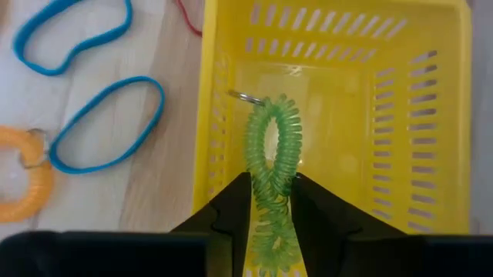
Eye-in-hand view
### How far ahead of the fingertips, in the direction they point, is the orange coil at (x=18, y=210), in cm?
The orange coil at (x=18, y=210): 2.1 cm.

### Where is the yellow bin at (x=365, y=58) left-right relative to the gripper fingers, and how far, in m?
Just about 0.060 m to the right.

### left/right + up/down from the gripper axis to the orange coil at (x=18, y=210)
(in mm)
It's 140 mm to the left and 31 mm down.

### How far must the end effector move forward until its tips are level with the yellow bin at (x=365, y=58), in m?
0.060 m ahead.

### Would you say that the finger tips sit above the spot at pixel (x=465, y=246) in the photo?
Yes.

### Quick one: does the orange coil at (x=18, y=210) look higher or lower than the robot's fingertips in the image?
In the image, the orange coil at (x=18, y=210) appears lower than the robot's fingertips.

